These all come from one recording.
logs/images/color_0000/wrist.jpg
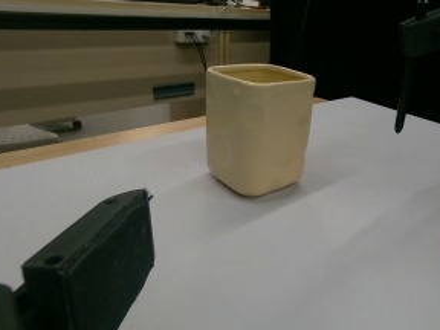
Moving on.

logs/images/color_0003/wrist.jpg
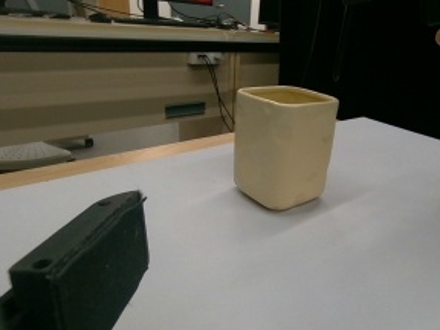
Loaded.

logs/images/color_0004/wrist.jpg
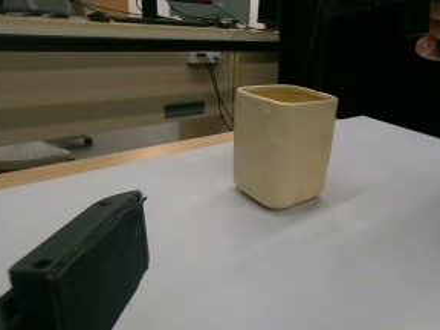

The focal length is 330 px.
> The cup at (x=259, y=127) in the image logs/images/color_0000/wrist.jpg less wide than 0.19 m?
yes
